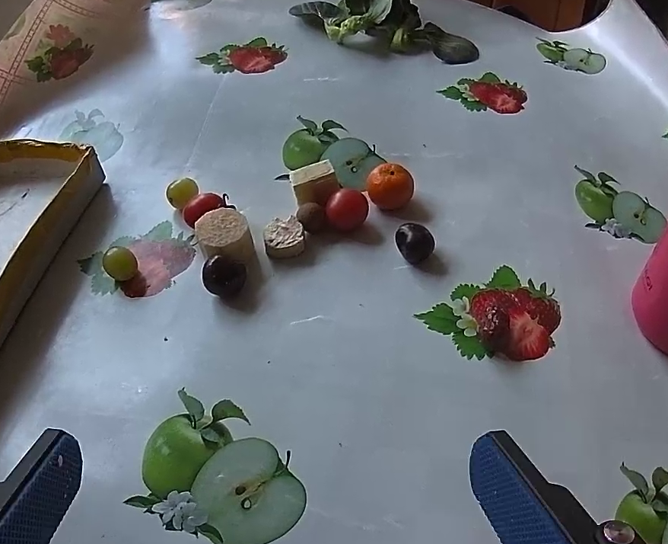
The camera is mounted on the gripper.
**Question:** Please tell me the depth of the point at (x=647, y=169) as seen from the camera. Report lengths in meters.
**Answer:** around 0.37 m

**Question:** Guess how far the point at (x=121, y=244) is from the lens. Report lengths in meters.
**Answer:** around 0.34 m

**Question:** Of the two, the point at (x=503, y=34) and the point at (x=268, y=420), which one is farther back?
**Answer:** the point at (x=503, y=34)

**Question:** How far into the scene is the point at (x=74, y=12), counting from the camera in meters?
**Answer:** around 0.49 m

